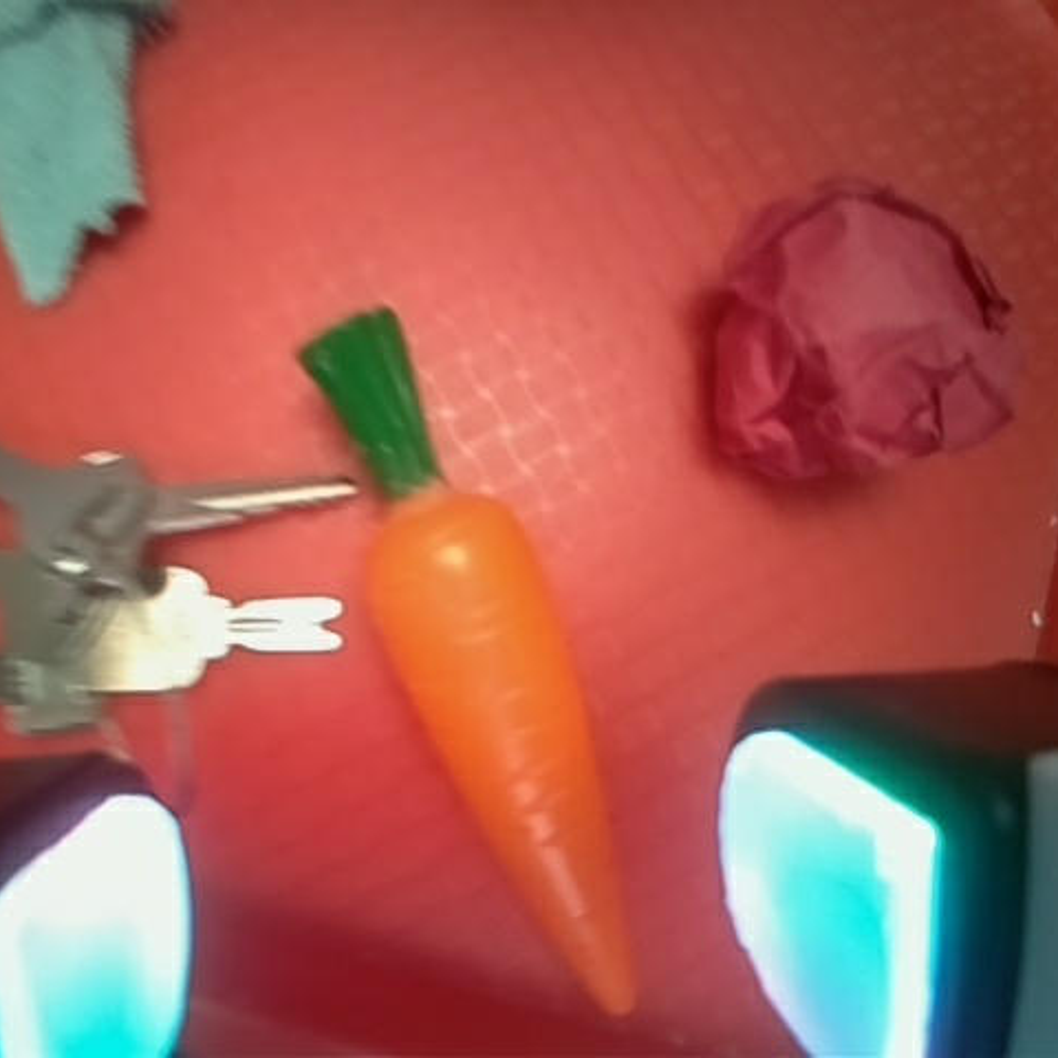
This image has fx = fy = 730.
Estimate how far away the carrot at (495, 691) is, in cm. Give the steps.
True size ≈ 12.1 cm
Endpoints: (347, 320), (624, 1012)
Size in pixels = √((624 − 347)² + (1012 − 320)²) = 745 px
Distance from the camera = focal length × true size ÷ size in pixels = 730 × 12.1 ÷ 745 = 11.9 cm
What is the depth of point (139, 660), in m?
0.129
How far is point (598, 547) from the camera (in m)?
0.137
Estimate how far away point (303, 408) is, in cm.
13.6
